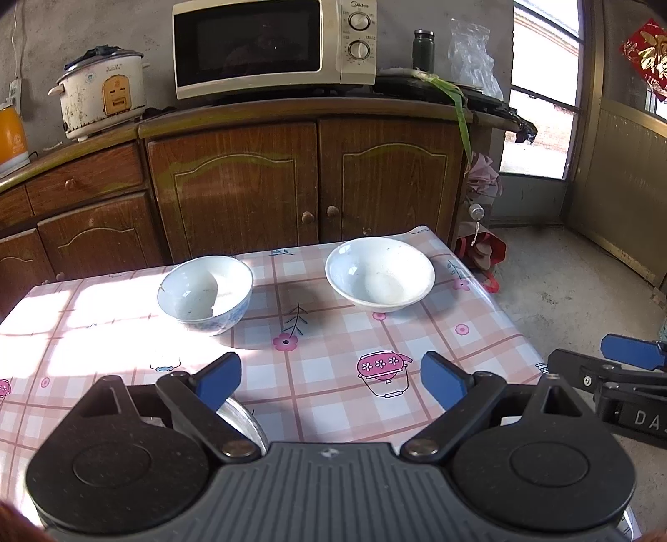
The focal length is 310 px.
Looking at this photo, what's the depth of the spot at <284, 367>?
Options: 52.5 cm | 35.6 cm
35.6 cm
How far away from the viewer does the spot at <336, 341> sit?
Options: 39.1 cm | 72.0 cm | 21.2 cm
39.1 cm
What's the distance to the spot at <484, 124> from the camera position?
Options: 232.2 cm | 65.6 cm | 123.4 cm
65.6 cm
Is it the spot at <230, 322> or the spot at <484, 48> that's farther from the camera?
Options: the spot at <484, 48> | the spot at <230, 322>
the spot at <484, 48>
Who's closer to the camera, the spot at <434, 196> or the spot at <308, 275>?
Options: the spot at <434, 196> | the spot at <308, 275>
the spot at <308, 275>
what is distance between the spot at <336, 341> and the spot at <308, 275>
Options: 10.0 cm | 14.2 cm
14.2 cm
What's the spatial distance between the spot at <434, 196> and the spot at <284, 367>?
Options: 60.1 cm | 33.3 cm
60.1 cm
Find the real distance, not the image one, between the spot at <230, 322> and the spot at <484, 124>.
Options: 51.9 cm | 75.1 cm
75.1 cm
